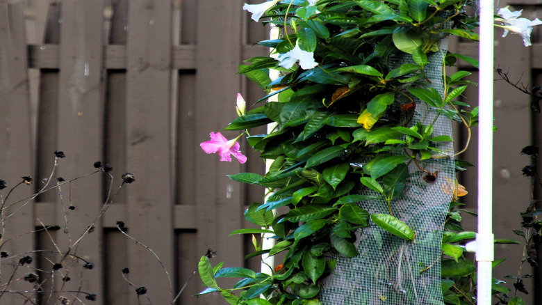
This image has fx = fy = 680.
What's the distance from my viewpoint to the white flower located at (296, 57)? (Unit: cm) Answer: About 108.2 cm.
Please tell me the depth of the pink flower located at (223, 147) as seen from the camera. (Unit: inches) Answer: About 51.7 in.
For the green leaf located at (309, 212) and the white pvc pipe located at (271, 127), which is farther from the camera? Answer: The white pvc pipe.
